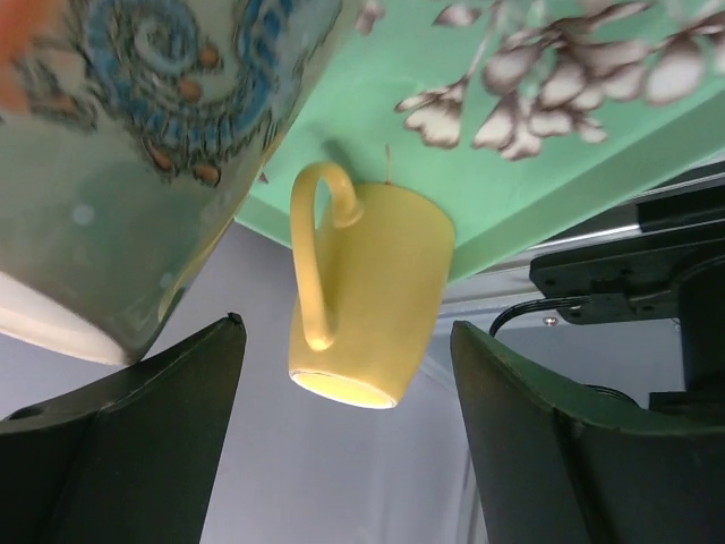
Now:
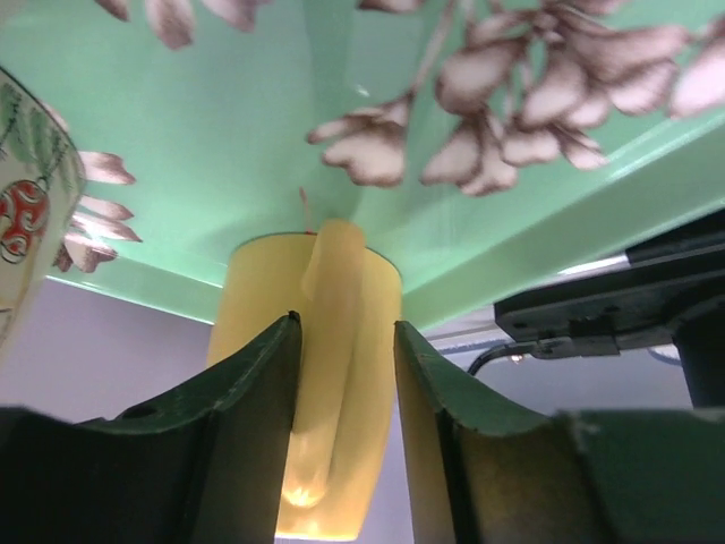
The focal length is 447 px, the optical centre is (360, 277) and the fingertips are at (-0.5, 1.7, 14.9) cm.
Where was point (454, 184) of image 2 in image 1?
[495, 149]
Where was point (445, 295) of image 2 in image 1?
[488, 245]
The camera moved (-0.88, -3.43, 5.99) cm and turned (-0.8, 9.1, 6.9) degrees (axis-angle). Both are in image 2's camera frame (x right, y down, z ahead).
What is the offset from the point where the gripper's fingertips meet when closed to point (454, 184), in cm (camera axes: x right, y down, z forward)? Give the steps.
Same point in image 1: (495, 149)
Lens distortion: small
Corrected for the turn = (495, 149) rotated by (0.8, -9.1, -6.9) degrees = (405, 136)
Shift in x = 405 − 454 = -49 px
Pixels from centre = 405 − 360 = 45 px
Depth = (focal length × move right − pixels from centre × move ahead) / shift = (447 × (-0.88) − 45 × 5.99) / (-49) = (-393.36 − 269.55) / (-49) = -662.91 / (-49) = 13.5 cm
Right of the camera = (x − centre x) × depth / focal length = (454 − 360) × 13.5 / 447 = 2.8 cm
Down from the camera = (y − centre y) × depth / focal length = (184 − 277) × 13.5 / 447 = -2.8 cm
Offset = (right, down, depth) − fingertips = (2.8, -2.8, 13.5) − (-0.5, 1.7, 14.9) = (3.3, -4.5, -1.4) cm
Between the fingers? no
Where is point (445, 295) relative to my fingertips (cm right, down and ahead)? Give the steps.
Same point in image 1: (488, 245)
Lens distortion: small
Corrected for the turn = (488, 245) rotated by (0.8, -9.1, -6.9) degrees = (409, 229)
Shift in y = 229 − 295 = -66 px
Pixels from centre = 229 − 277 = -48 px
Depth = (focal length × move down − pixels from centre × move ahead) / shift = (447 × (-3.43) − (-48) × 5.99) / (-66) = (-1533.21 − (-287.52)) / (-66) = -1245.69 / (-66) = 18.9 cm
Right of the camera = (x − centre x) × depth / focal length = (445 − 360) × 18.9 / 447 = 3.6 cm
Down from the camera = (y − centre y) × depth / focal length = (295 − 277) × 18.9 / 447 = 0.8 cm
Offset = (right, down, depth) − fingertips = (3.6, 0.8, 18.9) − (-0.5, 1.7, 14.9) = (4.1, -0.9, 4.0) cm
Between the fingers? no
